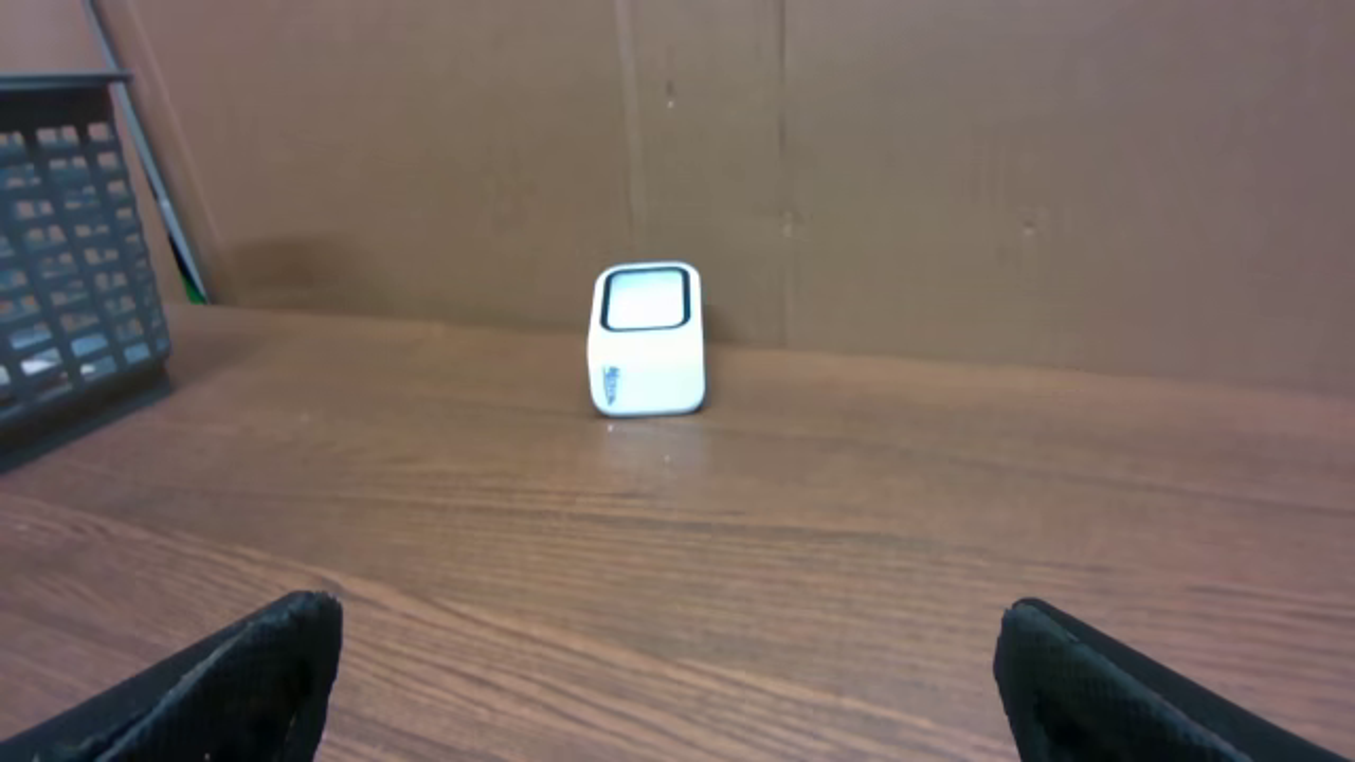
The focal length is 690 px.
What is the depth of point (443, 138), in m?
0.704
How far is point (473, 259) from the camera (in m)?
0.754
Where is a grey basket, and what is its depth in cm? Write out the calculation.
Position in the image: (81, 316)
Edges: (84, 75), (84, 398)
Span in the image = 398 − 75 = 323 px
Actual span ≈ 26.0 cm
Distance from the camera = focal length × actual span ÷ span in the image = 690 × 26.0 ÷ 323 = 55.5 cm
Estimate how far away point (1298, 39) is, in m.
0.429
